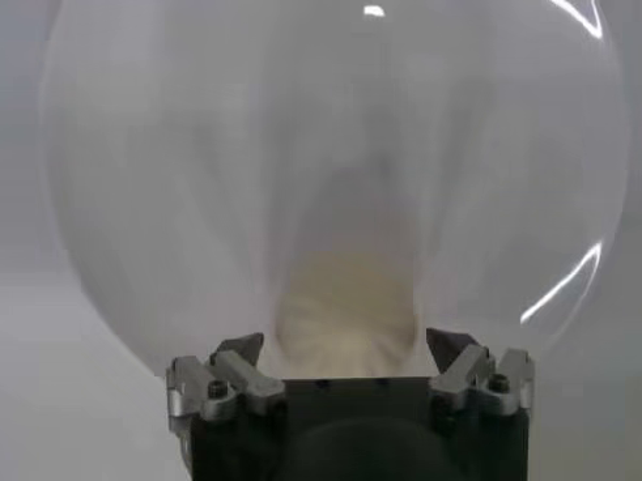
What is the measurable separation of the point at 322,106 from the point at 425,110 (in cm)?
6.2

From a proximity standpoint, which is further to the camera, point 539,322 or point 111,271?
point 539,322

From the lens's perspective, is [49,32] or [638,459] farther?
[638,459]

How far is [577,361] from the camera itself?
0.904 ft

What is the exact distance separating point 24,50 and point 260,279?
177 millimetres

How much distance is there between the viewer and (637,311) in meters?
0.28

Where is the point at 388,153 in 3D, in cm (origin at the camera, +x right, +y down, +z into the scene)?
(4.0, -5.2, 25.6)

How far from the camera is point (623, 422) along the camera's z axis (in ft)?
0.92

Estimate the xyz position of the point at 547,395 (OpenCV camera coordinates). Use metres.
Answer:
(0.149, 0.102, 0.275)

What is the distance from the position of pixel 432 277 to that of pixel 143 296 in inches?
6.62

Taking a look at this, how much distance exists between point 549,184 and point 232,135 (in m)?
0.19

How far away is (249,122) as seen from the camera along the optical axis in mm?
246

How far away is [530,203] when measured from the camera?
26.2cm

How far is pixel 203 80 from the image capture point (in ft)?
0.79

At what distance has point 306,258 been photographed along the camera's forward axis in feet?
0.83

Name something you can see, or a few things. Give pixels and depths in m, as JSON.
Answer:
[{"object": "bun", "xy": [345, 313], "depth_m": 0.252}]

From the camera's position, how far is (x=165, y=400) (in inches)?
9.83
